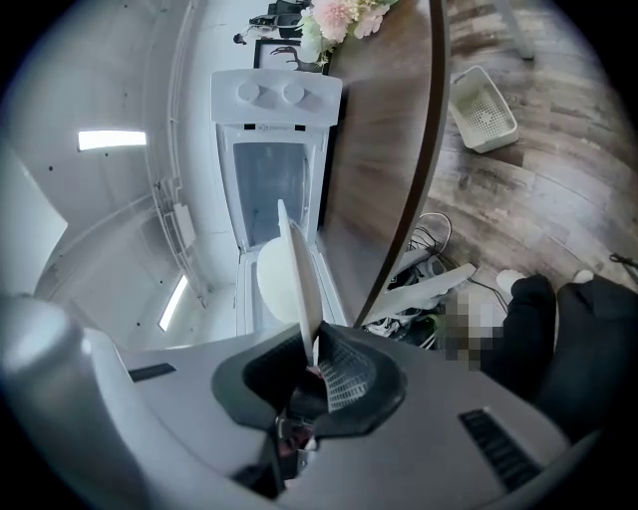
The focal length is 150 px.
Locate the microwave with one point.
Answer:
(274, 164)

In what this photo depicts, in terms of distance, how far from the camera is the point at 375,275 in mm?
235

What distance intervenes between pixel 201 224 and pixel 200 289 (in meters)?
1.758

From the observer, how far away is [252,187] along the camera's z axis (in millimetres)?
349

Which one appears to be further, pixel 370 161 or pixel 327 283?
pixel 327 283

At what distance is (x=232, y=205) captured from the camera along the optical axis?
332mm

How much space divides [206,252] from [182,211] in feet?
4.478

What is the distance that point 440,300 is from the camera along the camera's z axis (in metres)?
0.702

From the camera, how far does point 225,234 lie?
354.7 cm

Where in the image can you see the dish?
(297, 274)

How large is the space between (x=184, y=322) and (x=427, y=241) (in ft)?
14.650

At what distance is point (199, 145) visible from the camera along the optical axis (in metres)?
2.212

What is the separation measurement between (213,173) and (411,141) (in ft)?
12.496

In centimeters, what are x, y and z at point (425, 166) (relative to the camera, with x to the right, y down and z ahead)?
(12.2, -9.9, 13.8)

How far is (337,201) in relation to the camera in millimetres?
338

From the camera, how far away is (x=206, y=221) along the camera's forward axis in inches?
125.69

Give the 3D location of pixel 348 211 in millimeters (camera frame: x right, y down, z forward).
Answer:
(60, -84, 297)

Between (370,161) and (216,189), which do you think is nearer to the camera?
(370,161)

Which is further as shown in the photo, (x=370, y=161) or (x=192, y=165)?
(x=192, y=165)
